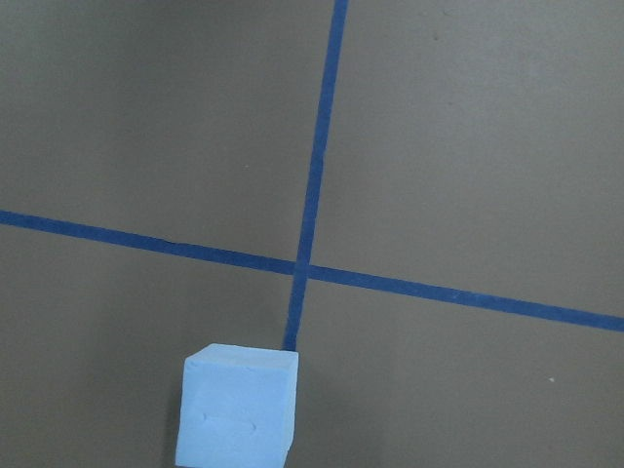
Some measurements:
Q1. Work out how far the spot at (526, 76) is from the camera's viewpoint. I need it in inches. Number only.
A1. 12.9

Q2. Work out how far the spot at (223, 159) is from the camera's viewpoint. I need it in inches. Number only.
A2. 13.0

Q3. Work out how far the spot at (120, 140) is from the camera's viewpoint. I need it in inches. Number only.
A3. 13.2

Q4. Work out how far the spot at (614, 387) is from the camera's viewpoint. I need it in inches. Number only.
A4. 12.0

